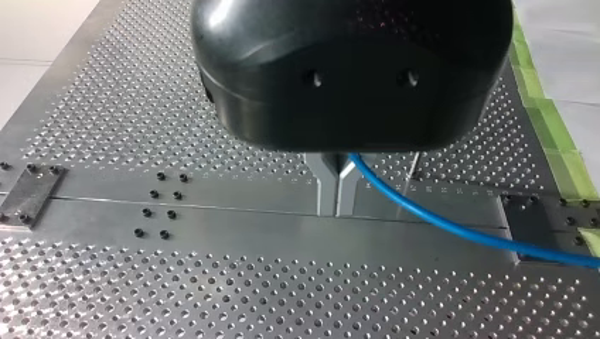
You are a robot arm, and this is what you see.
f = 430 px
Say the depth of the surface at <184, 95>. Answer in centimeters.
approximately 68.8 centimeters

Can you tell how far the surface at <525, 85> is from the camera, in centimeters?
approximately 72.5 centimeters

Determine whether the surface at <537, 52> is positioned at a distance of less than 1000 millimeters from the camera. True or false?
true

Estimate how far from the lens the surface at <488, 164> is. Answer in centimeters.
approximately 60.4 centimeters

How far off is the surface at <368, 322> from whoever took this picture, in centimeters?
approximately 45.1 centimeters

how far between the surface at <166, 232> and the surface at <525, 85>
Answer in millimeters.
approximately 618 millimeters

